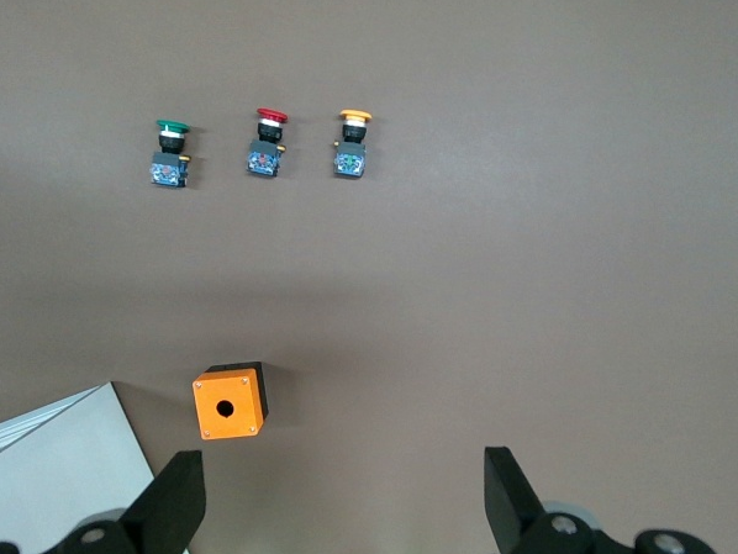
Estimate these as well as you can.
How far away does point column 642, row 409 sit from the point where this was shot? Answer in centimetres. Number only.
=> 64.7
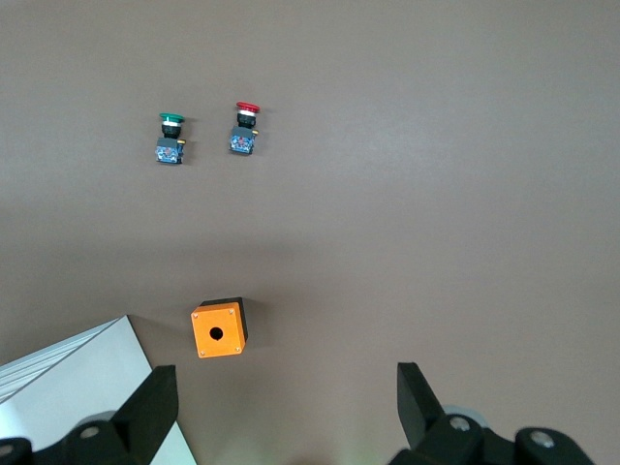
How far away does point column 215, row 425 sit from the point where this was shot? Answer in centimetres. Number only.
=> 69.6
